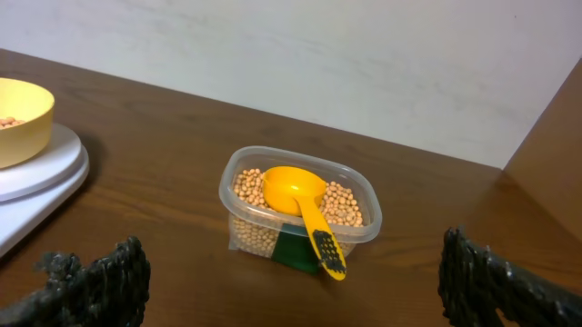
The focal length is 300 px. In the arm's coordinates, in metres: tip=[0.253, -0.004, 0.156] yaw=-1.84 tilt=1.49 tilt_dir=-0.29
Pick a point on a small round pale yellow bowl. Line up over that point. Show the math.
Small round pale yellow bowl: at (27, 101)
Going straight down, the gripper lands: below the picture
Gap right in the picture ≈ -0.260 m
Gap up in the picture ≈ 0.227 m
Picture right, in the arm's axes = (cos(yaw), sin(yaw)) = (cos(-1.84), sin(-1.84)) = (-0.266, -0.964)
Picture up, in the arm's axes = (-sin(yaw), cos(yaw)) = (0.964, -0.266)
Move = gap right * picture right + gap up * picture up = -0.260 * (-0.266, -0.964) + 0.227 * (0.964, -0.266) = (0.288, 0.190) m
New position = tip + move = (0.253, -0.004) + (0.288, 0.190) = (0.541, 0.186) m
Distance to move = sqrt(0.288^2 + 0.190^2) = 0.345 m
Lined up already (within 0.02 m)? 0.345 >= 0.02, so no
